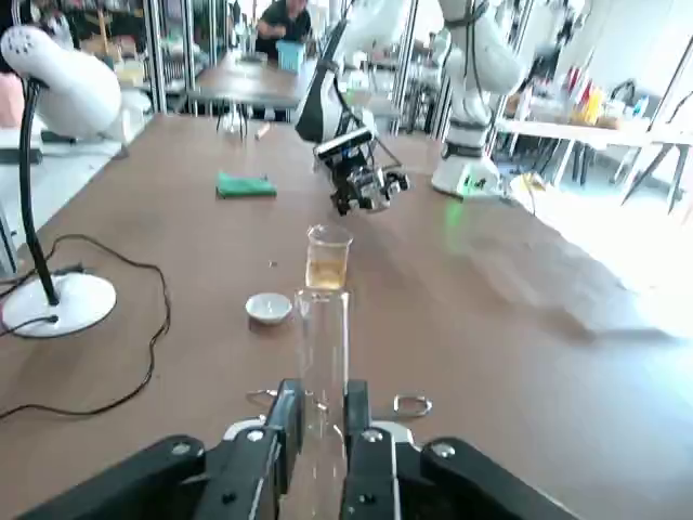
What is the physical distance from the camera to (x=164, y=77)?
170.8cm

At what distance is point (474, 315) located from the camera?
28.47 inches

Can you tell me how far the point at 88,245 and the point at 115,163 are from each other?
0.480m

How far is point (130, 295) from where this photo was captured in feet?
2.149

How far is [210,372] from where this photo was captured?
0.540m

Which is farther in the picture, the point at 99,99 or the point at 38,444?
the point at 99,99

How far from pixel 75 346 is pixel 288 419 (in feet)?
1.803

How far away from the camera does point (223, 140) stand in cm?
145.7

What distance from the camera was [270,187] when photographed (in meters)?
1.092

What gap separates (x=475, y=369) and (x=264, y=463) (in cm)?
55.4

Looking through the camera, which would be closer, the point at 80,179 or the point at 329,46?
the point at 329,46

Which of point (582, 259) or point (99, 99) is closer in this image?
point (99, 99)

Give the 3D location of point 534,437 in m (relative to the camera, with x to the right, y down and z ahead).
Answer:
(0.228, 0.210, 0.512)

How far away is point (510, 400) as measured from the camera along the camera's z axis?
561mm

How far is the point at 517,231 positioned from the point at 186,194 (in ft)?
2.719

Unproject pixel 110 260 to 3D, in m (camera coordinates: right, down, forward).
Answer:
(-0.416, -0.009, 0.732)

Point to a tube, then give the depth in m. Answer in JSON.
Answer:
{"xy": [322, 347], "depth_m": 0.139}

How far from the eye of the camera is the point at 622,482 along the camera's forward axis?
0.471m
